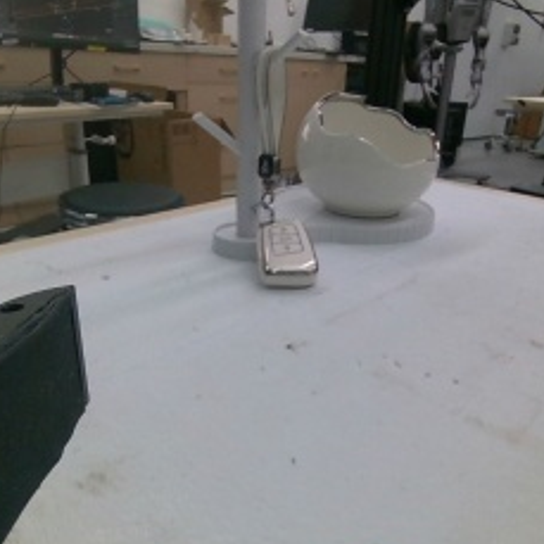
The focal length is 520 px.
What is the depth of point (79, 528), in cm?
16.1
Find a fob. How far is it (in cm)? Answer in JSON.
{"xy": [286, 257], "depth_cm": 37.0}
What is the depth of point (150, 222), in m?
0.511
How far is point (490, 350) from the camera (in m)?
0.292
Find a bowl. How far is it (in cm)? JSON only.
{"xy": [367, 157], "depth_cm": 43.5}
